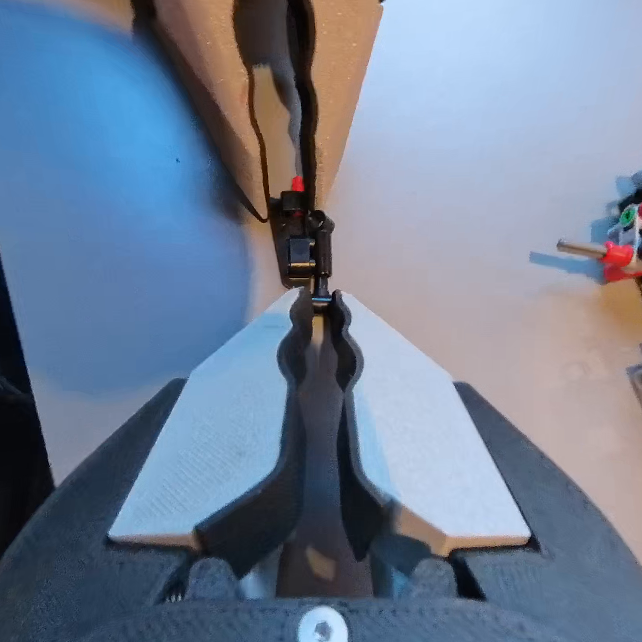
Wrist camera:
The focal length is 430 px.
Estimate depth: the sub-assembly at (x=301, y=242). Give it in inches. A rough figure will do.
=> 6 inches
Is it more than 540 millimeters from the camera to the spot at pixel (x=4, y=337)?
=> nope
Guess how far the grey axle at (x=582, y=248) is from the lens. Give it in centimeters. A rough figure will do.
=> 15 centimeters
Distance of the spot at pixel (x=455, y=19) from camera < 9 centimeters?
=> nope
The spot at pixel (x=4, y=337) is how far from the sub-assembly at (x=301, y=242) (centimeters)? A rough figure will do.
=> 17 centimeters
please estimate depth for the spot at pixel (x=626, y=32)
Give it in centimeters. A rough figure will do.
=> 20 centimeters
